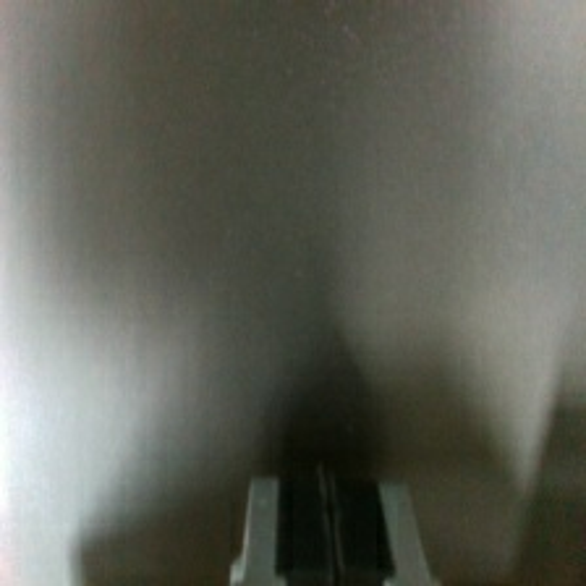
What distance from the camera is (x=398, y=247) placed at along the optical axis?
0.07 meters

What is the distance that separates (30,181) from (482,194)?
7.7 cm

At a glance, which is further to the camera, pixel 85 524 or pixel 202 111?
pixel 85 524

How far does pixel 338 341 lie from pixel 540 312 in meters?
0.04

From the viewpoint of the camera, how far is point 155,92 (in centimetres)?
6.6

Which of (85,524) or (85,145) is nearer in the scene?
(85,145)

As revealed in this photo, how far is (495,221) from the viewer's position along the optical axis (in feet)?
0.24

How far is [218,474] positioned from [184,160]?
0.125 ft

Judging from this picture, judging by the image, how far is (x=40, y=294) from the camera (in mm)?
75

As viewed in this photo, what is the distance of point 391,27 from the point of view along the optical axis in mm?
65

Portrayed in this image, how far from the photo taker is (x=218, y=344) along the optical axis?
78mm

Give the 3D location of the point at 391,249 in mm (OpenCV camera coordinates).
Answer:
(17, -4, 74)

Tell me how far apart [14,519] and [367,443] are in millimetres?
75

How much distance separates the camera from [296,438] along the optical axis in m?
0.08

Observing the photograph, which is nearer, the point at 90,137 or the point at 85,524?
the point at 90,137

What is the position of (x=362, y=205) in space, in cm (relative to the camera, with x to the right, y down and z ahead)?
(1.1, -0.8, 7.2)

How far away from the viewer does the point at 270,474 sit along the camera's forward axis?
0.09m

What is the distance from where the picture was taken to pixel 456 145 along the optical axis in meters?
0.07

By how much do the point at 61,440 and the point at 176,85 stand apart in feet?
0.16

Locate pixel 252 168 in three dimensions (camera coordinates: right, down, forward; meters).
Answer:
(-0.008, -0.011, 0.070)
